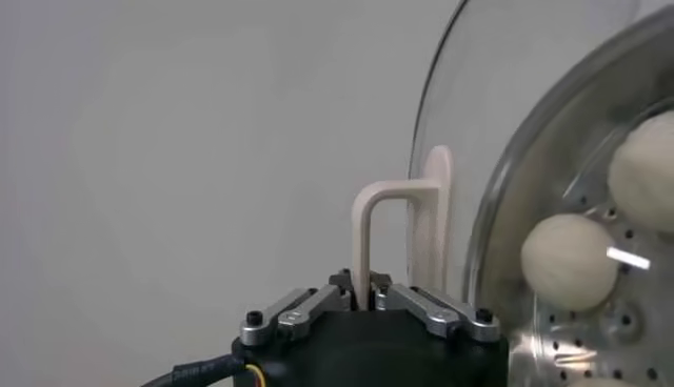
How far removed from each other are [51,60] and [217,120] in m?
0.229

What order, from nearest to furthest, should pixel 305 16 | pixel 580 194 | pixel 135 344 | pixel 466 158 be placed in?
1. pixel 580 194
2. pixel 305 16
3. pixel 466 158
4. pixel 135 344

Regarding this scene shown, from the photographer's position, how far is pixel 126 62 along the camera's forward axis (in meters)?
0.457

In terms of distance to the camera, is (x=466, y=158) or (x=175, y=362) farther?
(x=175, y=362)

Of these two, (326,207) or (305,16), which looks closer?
(305,16)

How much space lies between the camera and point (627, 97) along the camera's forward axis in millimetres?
244

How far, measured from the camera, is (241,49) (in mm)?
452

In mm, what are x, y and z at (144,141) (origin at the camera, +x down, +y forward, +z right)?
(-81, 483, -269)

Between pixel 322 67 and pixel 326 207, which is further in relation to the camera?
pixel 326 207

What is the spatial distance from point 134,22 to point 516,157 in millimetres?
483

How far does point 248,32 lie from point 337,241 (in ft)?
1.028

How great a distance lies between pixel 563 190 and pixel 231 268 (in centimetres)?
44.1

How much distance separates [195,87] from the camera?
465mm

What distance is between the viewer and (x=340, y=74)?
0.466 meters

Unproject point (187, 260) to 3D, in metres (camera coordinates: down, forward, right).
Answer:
(0.092, 0.524, -0.226)

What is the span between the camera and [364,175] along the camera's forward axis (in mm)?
504

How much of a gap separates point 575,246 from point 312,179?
33.1 centimetres

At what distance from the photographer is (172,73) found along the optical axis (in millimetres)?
461

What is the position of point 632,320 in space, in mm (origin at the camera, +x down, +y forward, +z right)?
(83, 237, 203)

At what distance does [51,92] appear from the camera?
46.4cm

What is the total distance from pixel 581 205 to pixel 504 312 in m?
0.115

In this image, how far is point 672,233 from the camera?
0.214 metres

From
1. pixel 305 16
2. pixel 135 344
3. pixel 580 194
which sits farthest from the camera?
pixel 135 344
